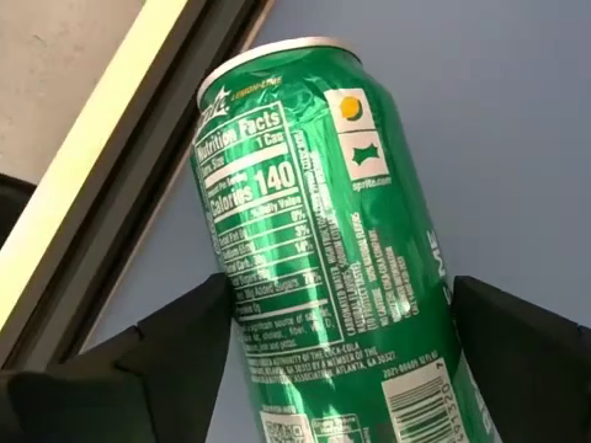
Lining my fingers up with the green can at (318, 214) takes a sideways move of 0.8 cm to the left.
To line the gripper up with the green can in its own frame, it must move 2.6 cm up.
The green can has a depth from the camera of 9.3 cm.
